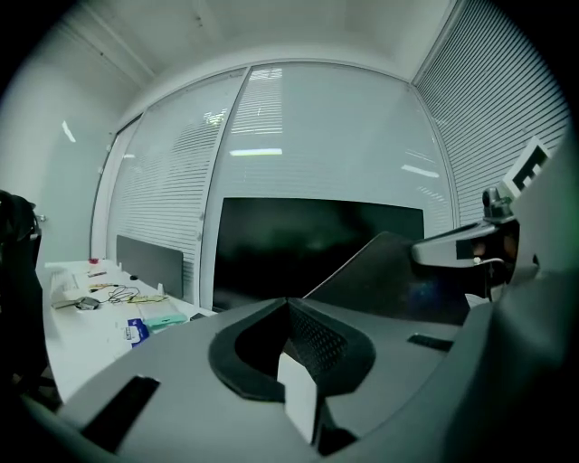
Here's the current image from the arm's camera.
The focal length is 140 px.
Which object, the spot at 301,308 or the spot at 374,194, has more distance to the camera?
the spot at 374,194
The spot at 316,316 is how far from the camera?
77 mm
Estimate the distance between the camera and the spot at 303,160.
534 mm
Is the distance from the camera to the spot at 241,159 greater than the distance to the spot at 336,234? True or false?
true
